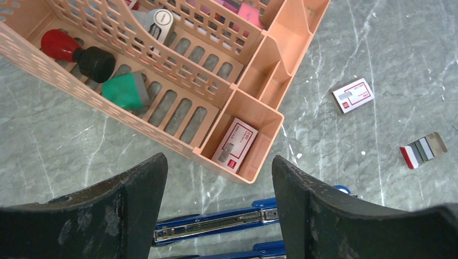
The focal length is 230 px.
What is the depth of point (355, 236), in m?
0.052
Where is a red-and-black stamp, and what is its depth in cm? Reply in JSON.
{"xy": [75, 51], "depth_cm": 27.9}
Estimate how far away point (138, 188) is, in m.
0.101
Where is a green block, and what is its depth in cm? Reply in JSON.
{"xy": [127, 90], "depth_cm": 28.9}
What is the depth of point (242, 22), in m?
0.273
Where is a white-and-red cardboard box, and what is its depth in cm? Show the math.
Pixel: (235, 144)
Edge pixels: (223, 138), (247, 152)
Apparent size = √((247 - 223)² + (152 - 138)²) = 28 px
Real size ≈ 3.7 cm
Distance = focal length · real size / apparent size = 230 · 3.7 / 28 = 30.4 cm
